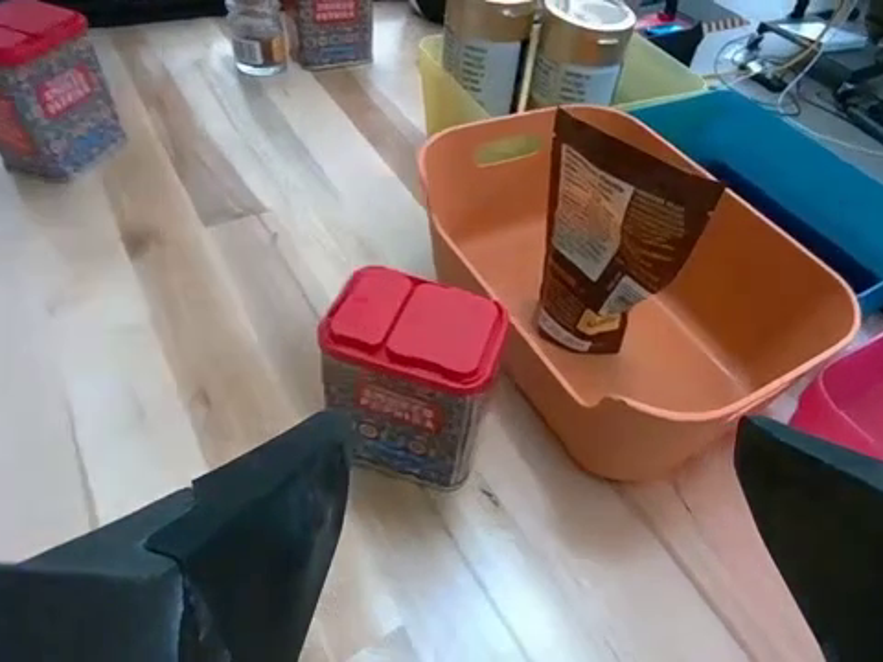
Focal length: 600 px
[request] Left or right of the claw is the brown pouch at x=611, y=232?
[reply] right
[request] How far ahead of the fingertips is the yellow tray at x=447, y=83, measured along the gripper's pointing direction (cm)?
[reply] 32.6
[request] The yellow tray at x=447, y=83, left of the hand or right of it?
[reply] left
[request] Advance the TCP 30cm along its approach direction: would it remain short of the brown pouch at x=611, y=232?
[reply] nope
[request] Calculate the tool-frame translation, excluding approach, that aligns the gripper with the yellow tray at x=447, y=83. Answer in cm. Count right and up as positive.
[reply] [-4.1, 7.2]
